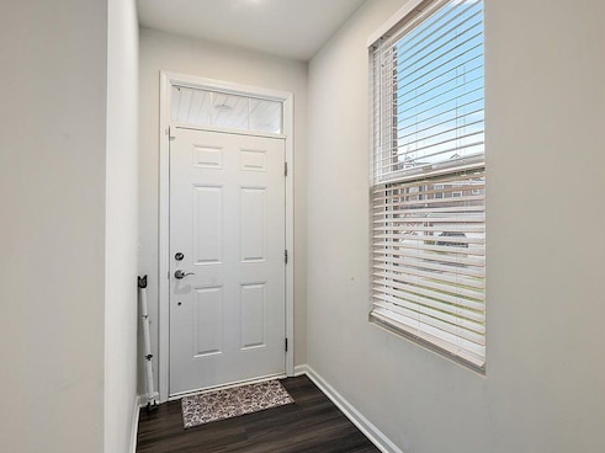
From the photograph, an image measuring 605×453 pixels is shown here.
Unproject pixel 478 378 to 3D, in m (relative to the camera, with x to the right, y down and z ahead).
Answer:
(0.73, 0.63, 1.41)

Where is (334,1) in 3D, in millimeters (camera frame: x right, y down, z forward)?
(218, -1473, 2305)

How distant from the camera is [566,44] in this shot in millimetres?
1075

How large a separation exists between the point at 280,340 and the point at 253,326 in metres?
0.27

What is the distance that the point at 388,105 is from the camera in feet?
6.82

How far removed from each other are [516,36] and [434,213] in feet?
2.63

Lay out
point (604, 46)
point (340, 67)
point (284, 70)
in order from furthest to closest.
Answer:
point (284, 70), point (340, 67), point (604, 46)

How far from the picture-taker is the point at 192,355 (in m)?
2.89

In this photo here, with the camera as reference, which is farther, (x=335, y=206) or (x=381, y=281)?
(x=335, y=206)

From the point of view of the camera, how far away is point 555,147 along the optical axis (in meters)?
1.12

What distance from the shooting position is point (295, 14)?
2.46m

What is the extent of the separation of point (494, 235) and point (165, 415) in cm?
247

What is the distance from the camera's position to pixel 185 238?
2871 millimetres

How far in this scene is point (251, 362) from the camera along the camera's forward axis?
3.05 metres

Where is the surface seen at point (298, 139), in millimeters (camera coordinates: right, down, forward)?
(-19, -773, 3172)

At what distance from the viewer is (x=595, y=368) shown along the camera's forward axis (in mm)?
997

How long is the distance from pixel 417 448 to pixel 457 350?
25.4 inches

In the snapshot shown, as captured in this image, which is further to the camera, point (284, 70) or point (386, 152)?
point (284, 70)

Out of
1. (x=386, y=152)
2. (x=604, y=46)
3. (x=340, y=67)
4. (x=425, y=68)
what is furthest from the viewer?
(x=340, y=67)

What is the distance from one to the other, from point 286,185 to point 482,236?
197 cm

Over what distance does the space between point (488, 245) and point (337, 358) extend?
5.43 ft

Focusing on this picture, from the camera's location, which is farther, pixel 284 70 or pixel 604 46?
pixel 284 70

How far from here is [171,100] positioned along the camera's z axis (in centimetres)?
287
